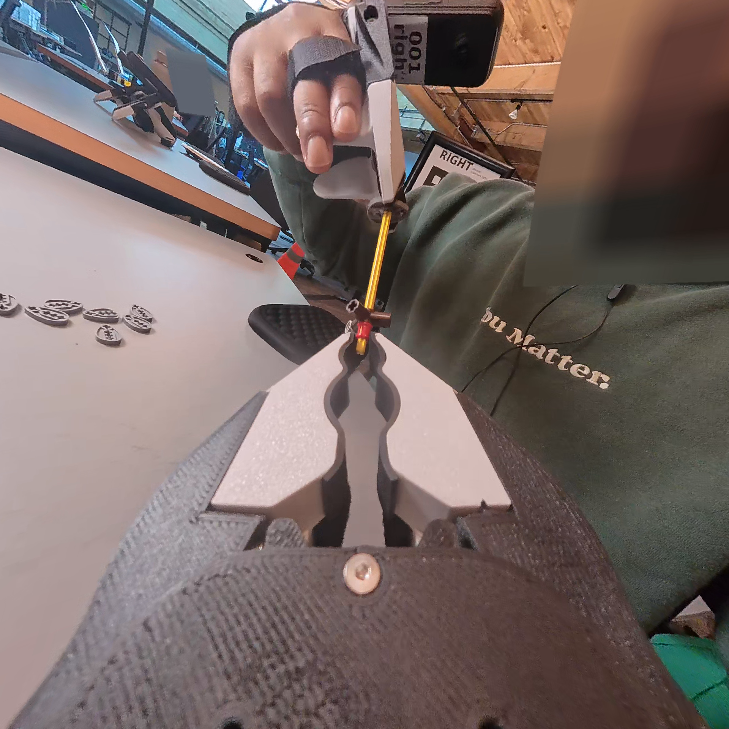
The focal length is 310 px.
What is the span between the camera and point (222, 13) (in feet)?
13.85

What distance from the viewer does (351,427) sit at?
0.984 ft

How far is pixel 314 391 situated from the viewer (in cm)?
9.6

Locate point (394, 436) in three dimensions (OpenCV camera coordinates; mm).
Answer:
(8, 19, 81)

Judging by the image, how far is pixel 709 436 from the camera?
0.18m

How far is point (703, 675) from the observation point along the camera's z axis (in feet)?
0.81

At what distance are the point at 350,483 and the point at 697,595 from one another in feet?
0.74

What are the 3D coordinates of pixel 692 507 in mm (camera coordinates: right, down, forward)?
(197, 86, 184)

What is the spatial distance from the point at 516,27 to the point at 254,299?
477.9 centimetres

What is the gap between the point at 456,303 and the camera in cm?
31.9

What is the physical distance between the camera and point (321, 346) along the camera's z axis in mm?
373

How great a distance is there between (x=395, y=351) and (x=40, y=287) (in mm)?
302

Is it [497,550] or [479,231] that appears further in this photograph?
[479,231]

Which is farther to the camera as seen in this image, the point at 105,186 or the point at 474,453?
the point at 105,186

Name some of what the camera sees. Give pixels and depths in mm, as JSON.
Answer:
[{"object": "dark brown connector", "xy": [366, 315], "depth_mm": 147}, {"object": "yellow axle", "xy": [376, 262], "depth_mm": 154}, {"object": "grey table", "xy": [98, 394], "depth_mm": 190}]

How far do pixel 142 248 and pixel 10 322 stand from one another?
0.23 m

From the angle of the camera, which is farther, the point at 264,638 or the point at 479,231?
the point at 479,231

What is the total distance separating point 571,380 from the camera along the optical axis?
23.6cm
